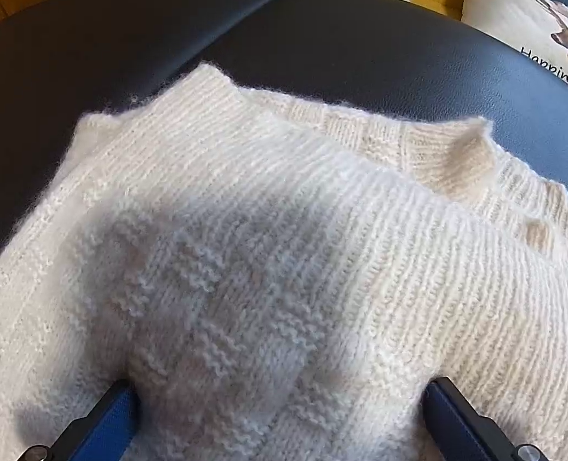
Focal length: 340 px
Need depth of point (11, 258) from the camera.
10.2 cm.
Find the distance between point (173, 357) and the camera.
9.4 cm.
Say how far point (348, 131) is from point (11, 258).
15.5 cm.
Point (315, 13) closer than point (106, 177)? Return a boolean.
False
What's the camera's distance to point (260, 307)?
9.7 cm.
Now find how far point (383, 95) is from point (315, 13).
13.2 cm.
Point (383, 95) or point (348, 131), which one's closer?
Point (348, 131).
